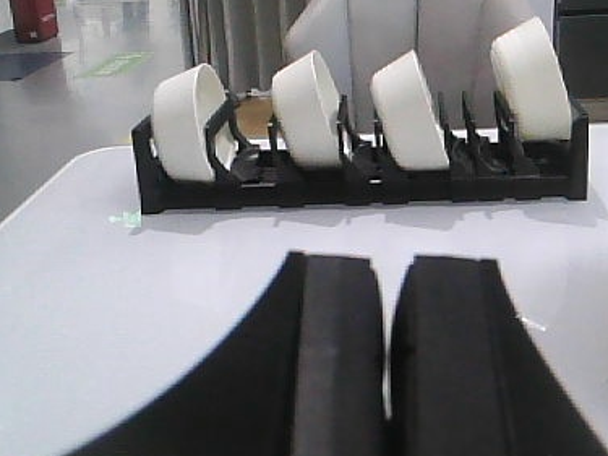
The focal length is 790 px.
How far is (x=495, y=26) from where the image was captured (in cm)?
139.8

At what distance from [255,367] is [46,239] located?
650 millimetres

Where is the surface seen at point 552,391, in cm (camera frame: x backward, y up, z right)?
(-9.7, -2.0, 3.0)

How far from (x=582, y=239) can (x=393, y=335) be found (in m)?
0.548

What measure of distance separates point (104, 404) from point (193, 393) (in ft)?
1.360

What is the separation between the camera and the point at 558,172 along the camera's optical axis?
69.2 cm

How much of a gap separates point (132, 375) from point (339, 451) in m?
0.439

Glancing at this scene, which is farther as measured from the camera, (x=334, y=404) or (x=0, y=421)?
(x=0, y=421)

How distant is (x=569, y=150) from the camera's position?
0.680m

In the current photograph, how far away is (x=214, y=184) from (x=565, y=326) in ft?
1.154

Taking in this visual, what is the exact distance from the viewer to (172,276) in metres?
0.629

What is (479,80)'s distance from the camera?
56.85 inches

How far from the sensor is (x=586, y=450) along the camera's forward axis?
8.6cm

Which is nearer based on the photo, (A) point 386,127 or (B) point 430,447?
(B) point 430,447

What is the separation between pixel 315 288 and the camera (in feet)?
0.394

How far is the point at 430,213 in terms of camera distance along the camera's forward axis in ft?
2.286

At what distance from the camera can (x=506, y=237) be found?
63.7 centimetres

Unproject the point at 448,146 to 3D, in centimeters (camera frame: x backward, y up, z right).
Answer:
(-76.5, 7.8, 14.0)

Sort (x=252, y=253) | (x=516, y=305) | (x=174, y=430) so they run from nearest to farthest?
(x=174, y=430), (x=516, y=305), (x=252, y=253)

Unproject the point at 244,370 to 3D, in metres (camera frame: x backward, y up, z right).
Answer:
(-0.098, -0.017, -0.007)

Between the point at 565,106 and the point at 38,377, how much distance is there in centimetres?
46.0

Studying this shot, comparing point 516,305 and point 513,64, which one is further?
point 513,64

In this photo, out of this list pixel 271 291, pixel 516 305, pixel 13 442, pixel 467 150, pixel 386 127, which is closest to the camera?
pixel 271 291
